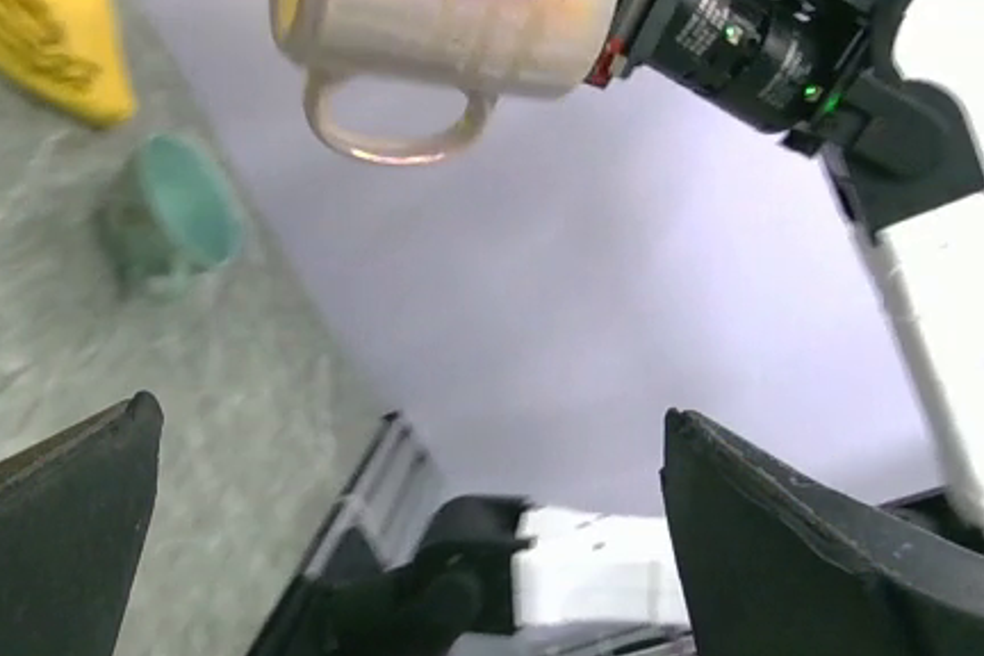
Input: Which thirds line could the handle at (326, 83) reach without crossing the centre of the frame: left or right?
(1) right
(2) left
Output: (2) left
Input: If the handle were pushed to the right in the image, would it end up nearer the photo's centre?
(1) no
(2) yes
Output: (2) yes
